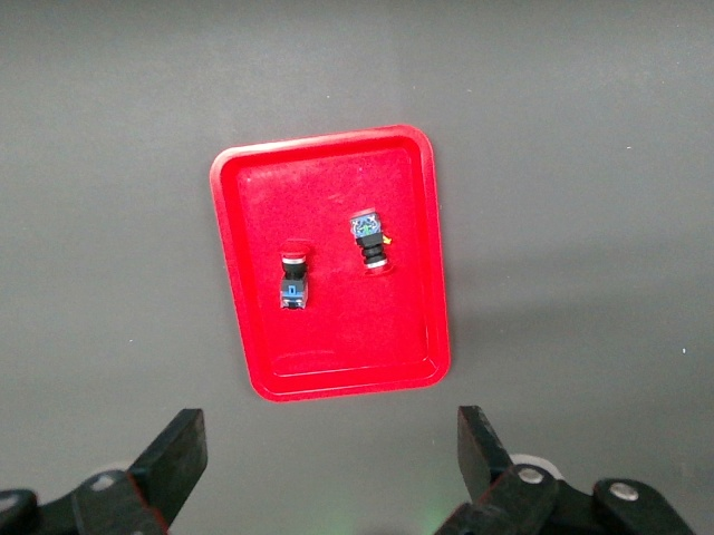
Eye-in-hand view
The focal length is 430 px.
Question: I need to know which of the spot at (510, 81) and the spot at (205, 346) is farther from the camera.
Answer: My answer is the spot at (205, 346).

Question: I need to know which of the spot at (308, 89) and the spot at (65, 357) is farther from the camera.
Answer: My answer is the spot at (65, 357).

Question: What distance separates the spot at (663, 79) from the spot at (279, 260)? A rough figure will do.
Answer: Just about 51 centimeters.

